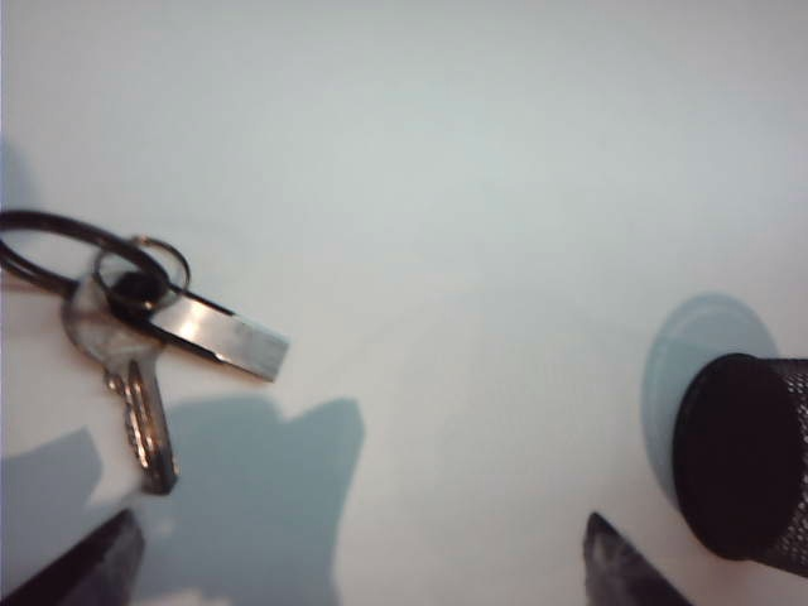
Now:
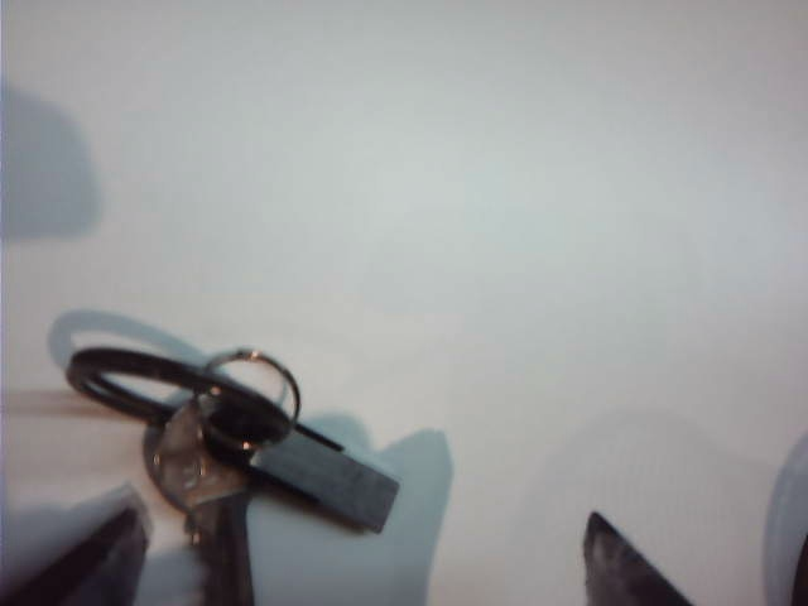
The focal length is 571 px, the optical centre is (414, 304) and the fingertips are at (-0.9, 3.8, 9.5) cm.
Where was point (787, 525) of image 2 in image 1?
[664, 385]
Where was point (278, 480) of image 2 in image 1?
[177, 337]
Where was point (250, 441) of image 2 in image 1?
[146, 302]
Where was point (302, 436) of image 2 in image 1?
[195, 303]
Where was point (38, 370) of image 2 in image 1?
out of view
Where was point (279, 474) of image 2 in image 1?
[178, 332]
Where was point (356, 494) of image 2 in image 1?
[248, 350]
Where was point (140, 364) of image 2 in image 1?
[34, 220]
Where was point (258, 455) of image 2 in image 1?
[156, 315]
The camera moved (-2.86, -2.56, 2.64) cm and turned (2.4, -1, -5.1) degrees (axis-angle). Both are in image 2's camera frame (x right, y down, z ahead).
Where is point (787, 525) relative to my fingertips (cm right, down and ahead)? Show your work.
Same point in image 1: (664, 385)
Lens distortion: small
With the camera's turn undone = (664, 385) rotated by (-2.4, 1, 5.1) degrees = (669, 433)
Shift in x = 669 - 787 = -118 px
Pixels from centre = 669 - 414 = 255 px
Depth = (focal length × move right - pixels from centre × move ahead) / shift = (571 × (-2.86) - 255 × 2.64) / (-118) = (-1633.06 - 673.2) / (-118) = -2306.26 / (-118) = 19.5 cm
Right of the camera = (x - centre x) × depth / focal length = (787 - 414) × 19.5 / 571 = 12.7 cm
Down from the camera = (y - centre y) × depth / focal length = (525 - 304) × 19.5 / 571 = 7.5 cm
Offset = (right, down, depth) - fingertips = (12.7, 7.5, 19.5) - (-0.9, 3.8, 9.5) = (13.6, 3.7, 10.0) cm
If I closed now, would that point be between the fingertips? no
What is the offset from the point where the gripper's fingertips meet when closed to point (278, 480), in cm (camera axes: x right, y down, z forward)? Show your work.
Same point in image 1: (177, 337)
Lens distortion: small
With the camera's turn undone = (177, 337) rotated by (-2.4, 1, 5.1) degrees = (185, 340)
Shift in y = 340 - 480 = -140 px
Pixels from centre = 340 - 304 = 36 px
Depth = (focal length × move down - pixels from centre × move ahead) / shift = (571 × (-2.56) - 36 × 2.64) / (-140) = (-1461.76 - 95.04) / (-140) = -1556.8 / (-140) = 11.1 cm
Right of the camera = (x - centre x) × depth / focal length = (278 - 414) × 11.1 / 571 = -2.6 cm
Down from the camera = (y - centre y) × depth / focal length = (480 - 304) × 11.1 / 571 = 3.4 cm
Offset = (right, down, depth) - fingertips = (-2.6, 3.4, 11.1) - (-0.9, 3.8, 9.5) = (-1.7, -0.4, 1.6) cm
If I closed now, would that point be between the fingertips? no
